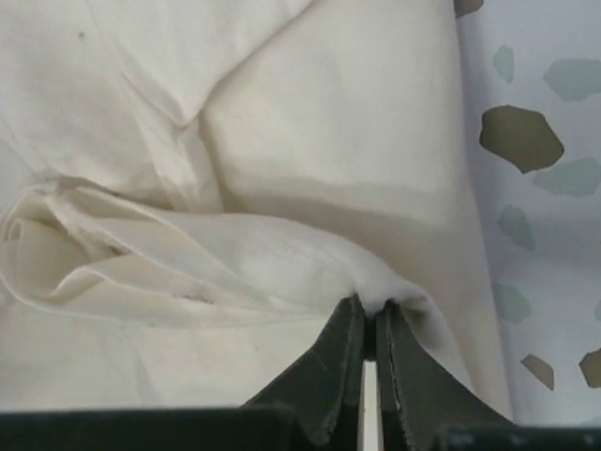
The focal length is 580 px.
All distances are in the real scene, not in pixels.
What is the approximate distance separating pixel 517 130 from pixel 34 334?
0.723 feet

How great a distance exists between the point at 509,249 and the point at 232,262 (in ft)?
0.253

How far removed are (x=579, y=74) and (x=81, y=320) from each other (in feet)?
0.696

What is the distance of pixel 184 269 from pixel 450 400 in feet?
0.360

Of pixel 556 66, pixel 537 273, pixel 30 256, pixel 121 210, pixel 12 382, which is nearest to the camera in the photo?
pixel 556 66

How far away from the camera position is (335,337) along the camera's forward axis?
0.111 meters

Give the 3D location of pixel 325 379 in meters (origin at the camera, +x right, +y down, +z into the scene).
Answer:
(0.004, 0.024, 0.090)

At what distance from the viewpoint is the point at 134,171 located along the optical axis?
0.624 feet

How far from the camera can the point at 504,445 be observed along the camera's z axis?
0.101 feet

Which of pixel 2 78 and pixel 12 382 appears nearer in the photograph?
pixel 2 78

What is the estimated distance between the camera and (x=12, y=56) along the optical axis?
7.49 inches

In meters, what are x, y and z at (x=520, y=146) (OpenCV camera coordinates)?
(0.055, -0.020, 0.140)

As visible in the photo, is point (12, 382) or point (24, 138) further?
point (12, 382)

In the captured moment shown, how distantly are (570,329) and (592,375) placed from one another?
0.016m

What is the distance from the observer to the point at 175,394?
239 millimetres

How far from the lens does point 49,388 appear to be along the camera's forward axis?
0.276 metres

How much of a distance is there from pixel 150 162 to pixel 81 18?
0.045m

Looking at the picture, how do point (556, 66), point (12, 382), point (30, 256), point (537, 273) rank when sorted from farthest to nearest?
point (12, 382), point (30, 256), point (537, 273), point (556, 66)

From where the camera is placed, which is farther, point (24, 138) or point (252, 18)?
point (24, 138)

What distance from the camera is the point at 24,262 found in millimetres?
216

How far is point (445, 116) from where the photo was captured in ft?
0.458

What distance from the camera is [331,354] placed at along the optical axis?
101mm

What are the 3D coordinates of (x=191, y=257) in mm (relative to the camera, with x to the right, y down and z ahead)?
(-32, 10, 175)
